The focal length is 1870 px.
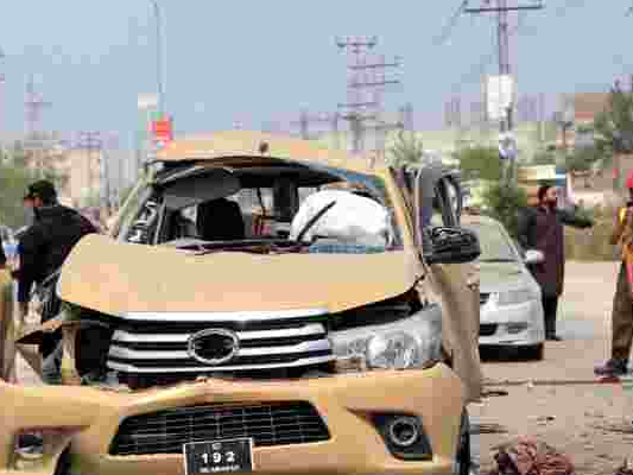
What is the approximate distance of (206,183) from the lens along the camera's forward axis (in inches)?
390

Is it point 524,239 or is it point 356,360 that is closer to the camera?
point 356,360

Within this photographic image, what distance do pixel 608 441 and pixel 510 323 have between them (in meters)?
7.41

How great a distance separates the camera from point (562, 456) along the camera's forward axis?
10.7 metres

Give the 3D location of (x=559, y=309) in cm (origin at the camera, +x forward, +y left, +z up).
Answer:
(3060, -397, -117)

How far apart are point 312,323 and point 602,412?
6695 mm

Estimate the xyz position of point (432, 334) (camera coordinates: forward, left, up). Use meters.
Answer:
(8.22, -0.51, -0.43)

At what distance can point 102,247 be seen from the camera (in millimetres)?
9063

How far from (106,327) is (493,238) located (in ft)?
45.8

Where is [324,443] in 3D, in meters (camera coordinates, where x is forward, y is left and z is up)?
(7.77, -0.03, -0.86)

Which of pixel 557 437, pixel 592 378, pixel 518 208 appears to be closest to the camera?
pixel 557 437

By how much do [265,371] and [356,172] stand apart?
205cm

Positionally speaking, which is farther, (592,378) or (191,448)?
(592,378)

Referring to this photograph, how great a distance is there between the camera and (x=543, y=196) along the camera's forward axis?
896 inches

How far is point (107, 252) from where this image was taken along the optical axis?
29.3ft

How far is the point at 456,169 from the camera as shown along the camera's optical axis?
12.4 metres

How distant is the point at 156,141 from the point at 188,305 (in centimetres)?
3858

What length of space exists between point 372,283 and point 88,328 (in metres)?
1.28

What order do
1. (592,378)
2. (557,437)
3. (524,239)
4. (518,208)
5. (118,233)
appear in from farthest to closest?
(518,208) > (524,239) > (592,378) > (557,437) > (118,233)

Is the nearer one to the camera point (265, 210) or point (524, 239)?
point (265, 210)

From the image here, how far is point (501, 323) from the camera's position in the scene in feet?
65.1

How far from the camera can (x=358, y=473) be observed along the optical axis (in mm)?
7839

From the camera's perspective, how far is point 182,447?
7.81m
